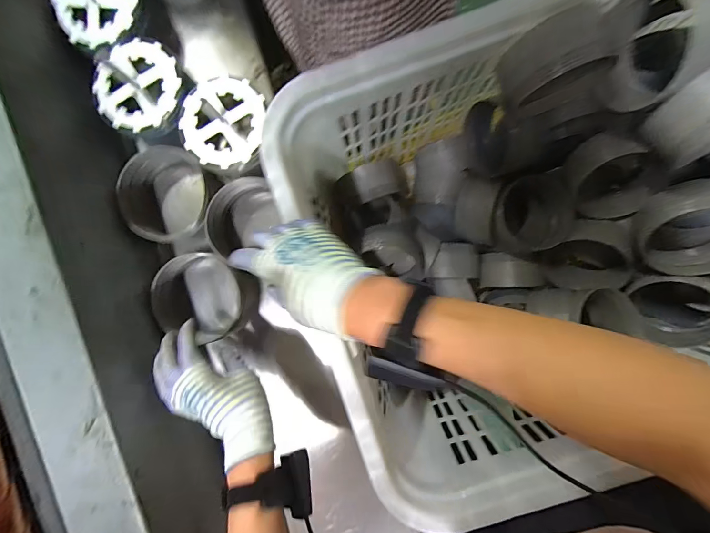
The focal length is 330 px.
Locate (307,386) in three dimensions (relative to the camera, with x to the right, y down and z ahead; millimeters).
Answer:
(-77, 193, 537)

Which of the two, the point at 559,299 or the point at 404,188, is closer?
the point at 559,299

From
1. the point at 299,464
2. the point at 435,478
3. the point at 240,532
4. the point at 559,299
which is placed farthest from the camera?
the point at 559,299

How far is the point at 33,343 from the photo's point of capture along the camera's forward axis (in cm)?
36.7

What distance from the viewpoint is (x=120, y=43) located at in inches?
18.01

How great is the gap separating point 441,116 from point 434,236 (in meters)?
0.216

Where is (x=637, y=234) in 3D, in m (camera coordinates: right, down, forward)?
(0.470, -0.053, 0.558)

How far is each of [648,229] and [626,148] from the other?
0.135m

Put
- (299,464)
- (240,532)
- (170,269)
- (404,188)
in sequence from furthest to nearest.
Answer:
1. (404,188)
2. (170,269)
3. (299,464)
4. (240,532)

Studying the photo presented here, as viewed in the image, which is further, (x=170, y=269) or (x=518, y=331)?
(x=170, y=269)

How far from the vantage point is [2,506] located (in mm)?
356

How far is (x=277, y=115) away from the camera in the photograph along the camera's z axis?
1.303ft

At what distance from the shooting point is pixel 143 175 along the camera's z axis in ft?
1.661

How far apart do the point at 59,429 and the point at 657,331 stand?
885mm

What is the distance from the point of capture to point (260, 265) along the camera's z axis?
1.029ft

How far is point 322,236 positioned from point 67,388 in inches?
13.11

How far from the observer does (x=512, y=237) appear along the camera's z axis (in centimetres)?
59.8

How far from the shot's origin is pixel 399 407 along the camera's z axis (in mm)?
637

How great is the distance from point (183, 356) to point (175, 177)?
314 millimetres

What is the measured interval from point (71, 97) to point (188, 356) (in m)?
0.408

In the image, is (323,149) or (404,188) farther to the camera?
(404,188)

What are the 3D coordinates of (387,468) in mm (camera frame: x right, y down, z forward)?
(39, 248, 410)

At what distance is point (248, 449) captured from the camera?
380 mm
